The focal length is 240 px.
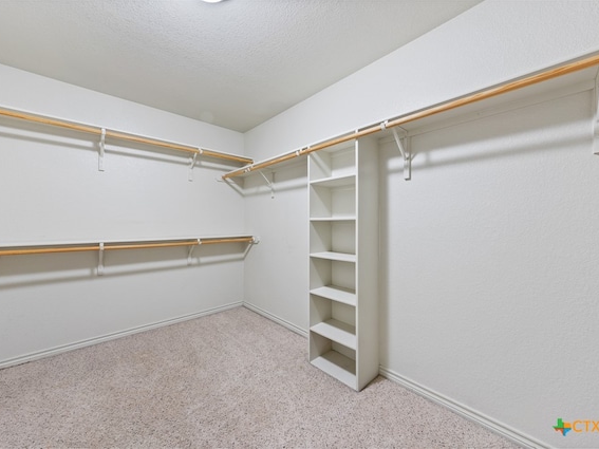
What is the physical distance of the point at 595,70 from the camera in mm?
985

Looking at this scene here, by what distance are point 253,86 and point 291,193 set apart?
42.5 inches

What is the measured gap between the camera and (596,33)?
1.02 m

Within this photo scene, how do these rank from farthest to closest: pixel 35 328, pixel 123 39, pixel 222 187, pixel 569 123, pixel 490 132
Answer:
pixel 222 187 → pixel 35 328 → pixel 123 39 → pixel 490 132 → pixel 569 123

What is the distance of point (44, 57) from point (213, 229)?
2001 mm

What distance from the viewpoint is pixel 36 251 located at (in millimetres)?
1844

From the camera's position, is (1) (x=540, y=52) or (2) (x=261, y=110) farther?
(2) (x=261, y=110)

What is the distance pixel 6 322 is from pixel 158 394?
4.82 ft

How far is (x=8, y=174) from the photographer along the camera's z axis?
197cm

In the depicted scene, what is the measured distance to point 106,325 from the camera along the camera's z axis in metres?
2.37

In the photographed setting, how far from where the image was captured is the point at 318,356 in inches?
80.1

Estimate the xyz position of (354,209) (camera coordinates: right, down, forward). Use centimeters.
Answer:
(47, -13, 202)

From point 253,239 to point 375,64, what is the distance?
7.42 ft

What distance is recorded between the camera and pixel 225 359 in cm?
203

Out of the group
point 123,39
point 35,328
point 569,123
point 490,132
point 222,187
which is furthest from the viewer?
point 222,187

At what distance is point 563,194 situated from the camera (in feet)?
3.65

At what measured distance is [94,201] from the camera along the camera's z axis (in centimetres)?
231

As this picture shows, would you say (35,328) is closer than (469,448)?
No

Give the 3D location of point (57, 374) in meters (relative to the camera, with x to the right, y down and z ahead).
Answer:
(-1.84, 1.14, 1.86)

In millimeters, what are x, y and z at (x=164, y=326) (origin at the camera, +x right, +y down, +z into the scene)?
(-1490, 1134, 2674)

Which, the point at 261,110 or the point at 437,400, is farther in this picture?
the point at 261,110

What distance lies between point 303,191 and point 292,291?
108 centimetres

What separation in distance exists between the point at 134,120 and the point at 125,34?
109cm
